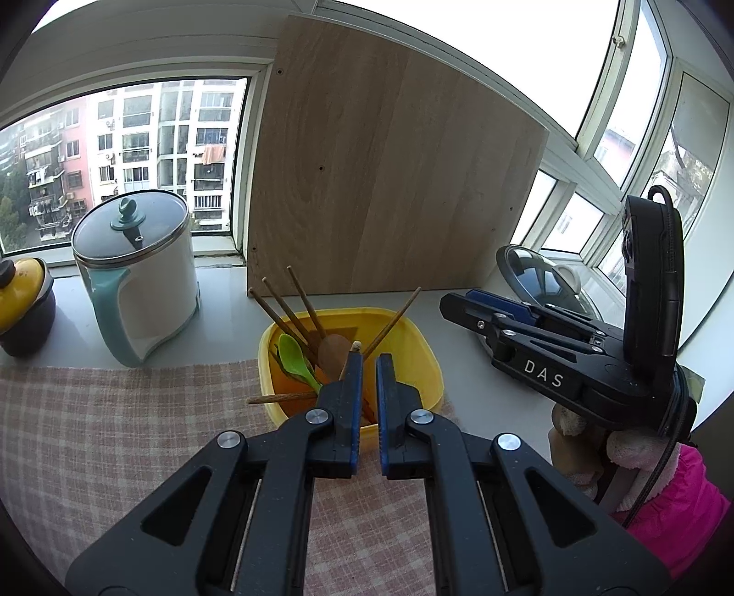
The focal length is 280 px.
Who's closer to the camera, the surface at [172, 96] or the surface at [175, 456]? The surface at [175, 456], by the look of it.
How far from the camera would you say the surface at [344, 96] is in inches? The surface at [344, 96] sits about 12 inches away.
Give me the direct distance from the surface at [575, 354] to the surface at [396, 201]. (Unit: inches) About 14 inches.
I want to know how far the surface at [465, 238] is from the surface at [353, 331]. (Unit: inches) 14 inches
